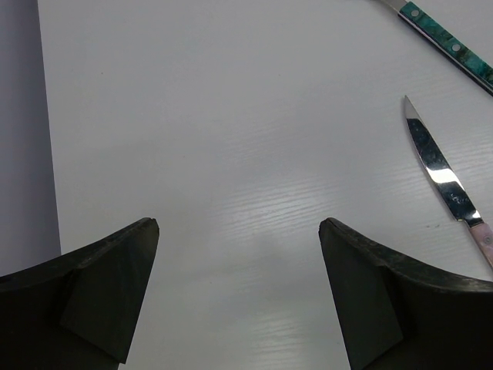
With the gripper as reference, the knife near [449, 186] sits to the right.
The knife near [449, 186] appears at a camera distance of 24.3 cm.
